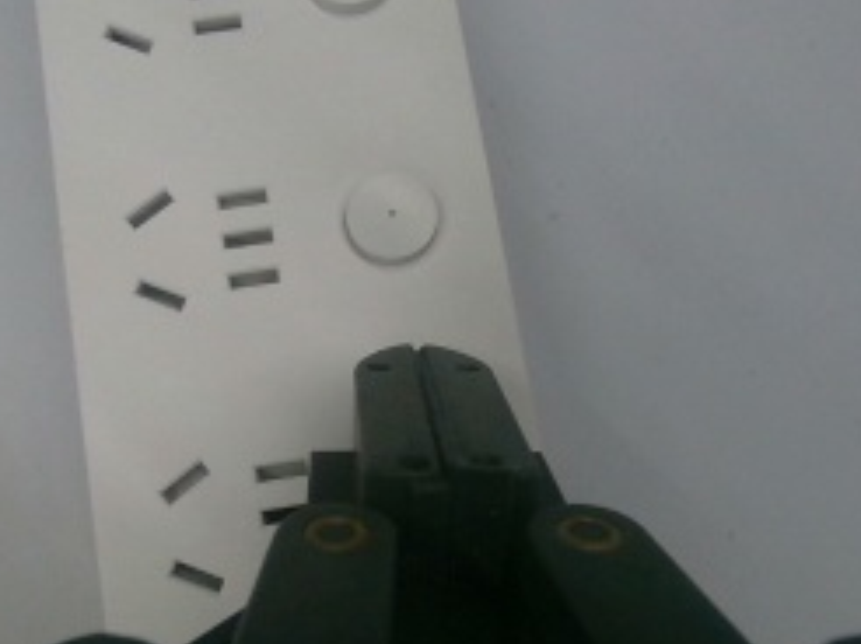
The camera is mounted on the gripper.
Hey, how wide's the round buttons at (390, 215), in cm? 1.4 cm
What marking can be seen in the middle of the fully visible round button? There is a small dark dot at its centre.
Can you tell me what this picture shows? A dark robotic gripper is held above a white power strip with slotted outlets and round buttons, lying on a plain pale grey surface.
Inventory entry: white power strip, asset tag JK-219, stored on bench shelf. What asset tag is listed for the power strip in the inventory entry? The listed asset tag is JK-219.
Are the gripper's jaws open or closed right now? The gripper is closed, with its two fingers pressed together.
